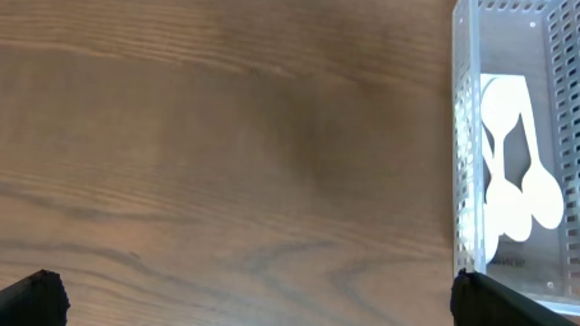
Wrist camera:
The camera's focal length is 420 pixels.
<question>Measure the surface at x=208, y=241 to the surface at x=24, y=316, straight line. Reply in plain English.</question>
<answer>The surface at x=208, y=241 and the surface at x=24, y=316 sit about 37.1 cm from each other.</answer>
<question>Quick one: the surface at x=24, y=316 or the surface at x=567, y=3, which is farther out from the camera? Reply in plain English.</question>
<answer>Ranking the surface at x=567, y=3 and the surface at x=24, y=316 by depth, the farther comes out as the surface at x=567, y=3.</answer>
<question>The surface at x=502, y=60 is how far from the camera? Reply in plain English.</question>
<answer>From where the picture was taken, the surface at x=502, y=60 is about 48.7 cm away.</answer>
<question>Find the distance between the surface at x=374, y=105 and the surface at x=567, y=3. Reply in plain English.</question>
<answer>The distance from the surface at x=374, y=105 to the surface at x=567, y=3 is 22.5 cm.</answer>
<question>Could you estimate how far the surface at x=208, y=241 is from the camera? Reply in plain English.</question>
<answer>The camera's distance to the surface at x=208, y=241 comes out to 44.4 cm.</answer>
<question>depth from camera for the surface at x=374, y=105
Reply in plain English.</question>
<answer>The camera is separated from the surface at x=374, y=105 by 47.8 cm.</answer>
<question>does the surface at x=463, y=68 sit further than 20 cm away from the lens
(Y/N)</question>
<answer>Y</answer>
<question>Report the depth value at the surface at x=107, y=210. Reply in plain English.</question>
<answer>Seen from the camera, the surface at x=107, y=210 lies at a depth of 45.3 cm.</answer>
